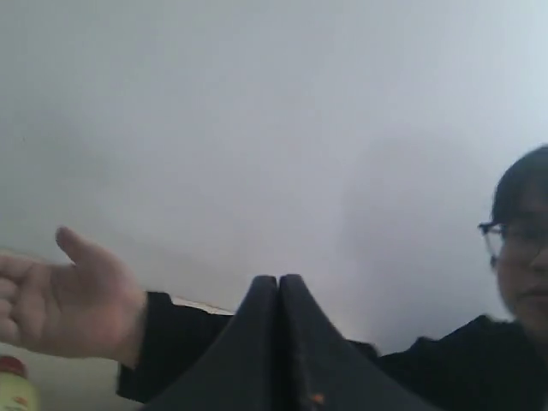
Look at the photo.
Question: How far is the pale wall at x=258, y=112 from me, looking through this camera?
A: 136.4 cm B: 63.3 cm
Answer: B

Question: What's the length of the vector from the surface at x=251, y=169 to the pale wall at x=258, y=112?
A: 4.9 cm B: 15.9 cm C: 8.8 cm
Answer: C

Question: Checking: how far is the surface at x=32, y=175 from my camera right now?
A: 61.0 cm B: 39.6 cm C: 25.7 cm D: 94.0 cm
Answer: A

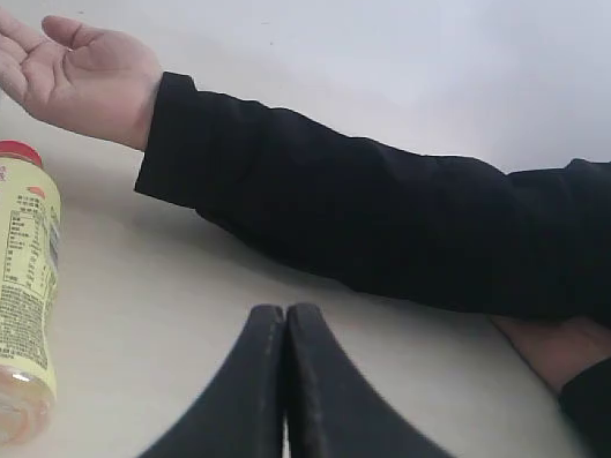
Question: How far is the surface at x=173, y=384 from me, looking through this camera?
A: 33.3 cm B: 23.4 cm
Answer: A

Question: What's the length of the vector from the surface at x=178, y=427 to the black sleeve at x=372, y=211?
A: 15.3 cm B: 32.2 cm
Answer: B

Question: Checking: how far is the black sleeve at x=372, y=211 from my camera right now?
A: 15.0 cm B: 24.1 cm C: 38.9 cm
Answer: C

